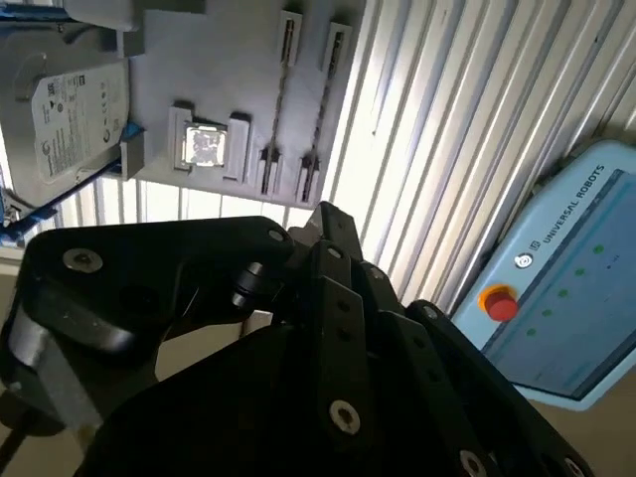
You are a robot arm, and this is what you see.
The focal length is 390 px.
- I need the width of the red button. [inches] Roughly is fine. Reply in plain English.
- Approximately 1 in.
